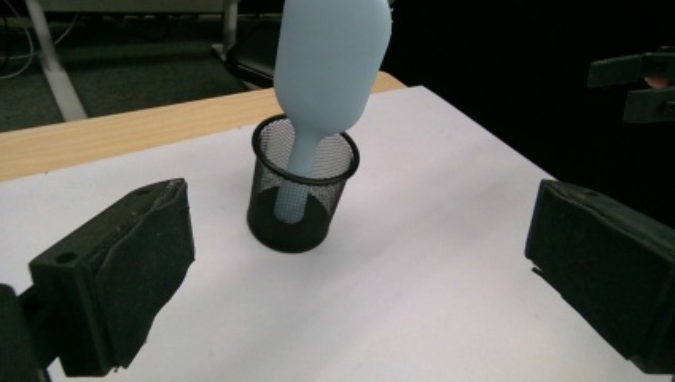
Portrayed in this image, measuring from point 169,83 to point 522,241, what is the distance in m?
1.59

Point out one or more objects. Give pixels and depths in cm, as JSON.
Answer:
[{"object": "cup", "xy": [303, 187], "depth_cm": 26.6}]

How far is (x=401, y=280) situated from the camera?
1.108 ft

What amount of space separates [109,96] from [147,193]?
1.62 m

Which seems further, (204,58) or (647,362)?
(204,58)

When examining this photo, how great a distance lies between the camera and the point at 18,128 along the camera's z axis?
115.7 centimetres

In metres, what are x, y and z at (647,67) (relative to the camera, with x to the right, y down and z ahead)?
(0.279, -0.112, 0.310)

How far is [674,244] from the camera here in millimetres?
63

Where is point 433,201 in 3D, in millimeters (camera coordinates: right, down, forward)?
(121, 13, 435)

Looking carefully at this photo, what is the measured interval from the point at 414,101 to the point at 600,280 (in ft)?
1.88

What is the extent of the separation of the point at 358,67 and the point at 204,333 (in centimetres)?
22.2

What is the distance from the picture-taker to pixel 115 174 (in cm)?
34.0

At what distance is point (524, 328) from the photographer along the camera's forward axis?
33.6 centimetres

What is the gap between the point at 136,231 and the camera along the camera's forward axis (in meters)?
0.07

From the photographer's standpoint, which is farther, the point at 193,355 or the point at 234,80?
the point at 234,80

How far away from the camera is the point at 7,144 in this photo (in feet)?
1.17

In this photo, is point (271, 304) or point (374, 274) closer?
point (271, 304)

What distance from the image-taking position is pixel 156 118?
1.447 feet
